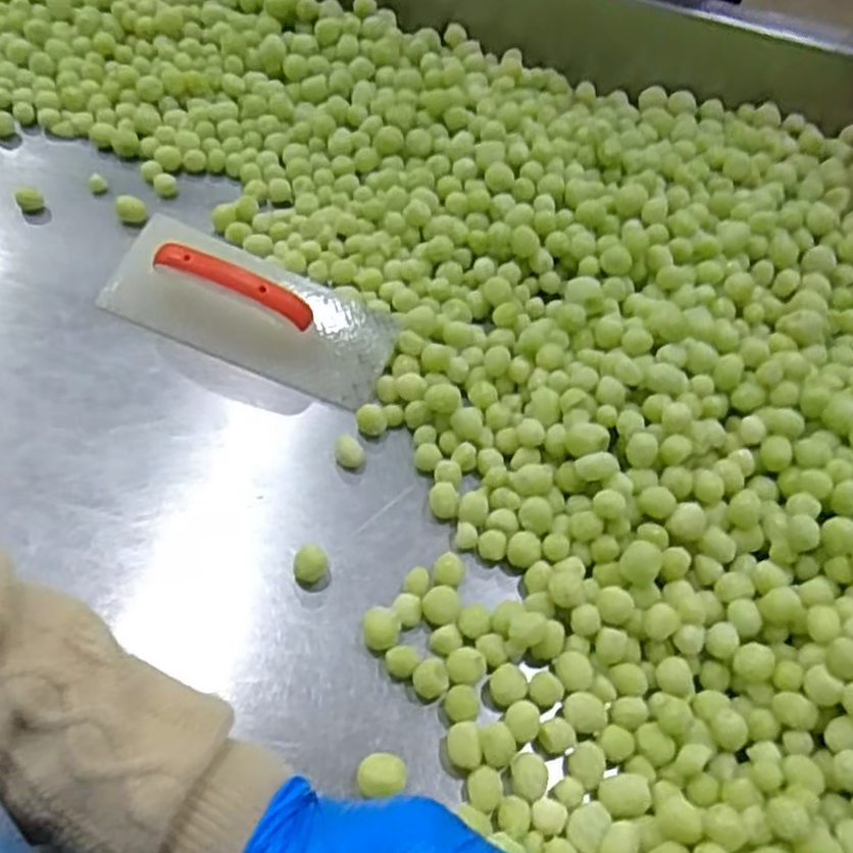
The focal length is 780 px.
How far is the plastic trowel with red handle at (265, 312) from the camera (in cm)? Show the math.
Opposite edges: (123, 258), (382, 371)
Actual size: about 27.0 cm
Size in the image = sqrt((382 - 123)^2 + (371 - 258)^2) = 283 px
Depth = focal length * actual size / size in the image = 780 * 27.0 / 283 = 74.4 cm
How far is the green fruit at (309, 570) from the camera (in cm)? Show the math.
Opposite edges: (311, 544), (311, 591)
Actual size: about 3.8 cm
Size in the image = 591 - 544 = 47 px
Depth = focal length * actual size / size in the image = 780 * 3.8 / 47 = 63.1 cm
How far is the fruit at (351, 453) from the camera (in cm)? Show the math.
Opposite edges: (349, 435), (349, 470)
Actual size: about 3.2 cm
Size in the image = 470 - 435 = 35 px
Depth = focal length * actual size / size in the image = 780 * 3.2 / 35 = 71.3 cm
